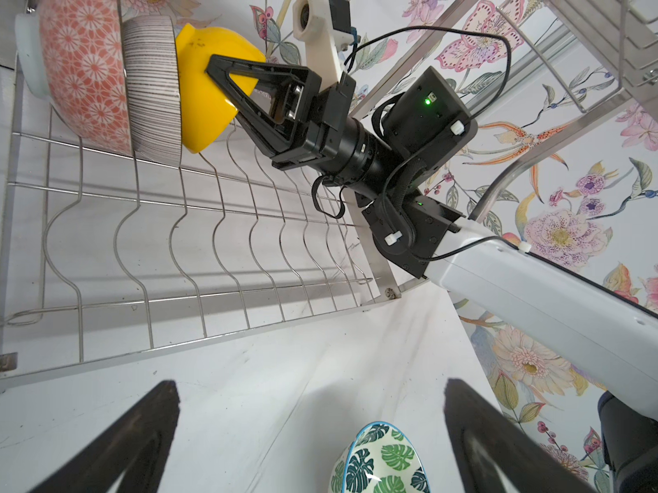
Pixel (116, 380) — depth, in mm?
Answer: 194 millimetres
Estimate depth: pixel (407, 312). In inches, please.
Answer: 19.6 inches
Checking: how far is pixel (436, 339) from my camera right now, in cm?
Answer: 52.7 centimetres
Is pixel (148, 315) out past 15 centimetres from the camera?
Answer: Yes
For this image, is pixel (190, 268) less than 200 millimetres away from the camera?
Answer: No
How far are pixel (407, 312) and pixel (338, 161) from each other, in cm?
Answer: 33.8 centimetres
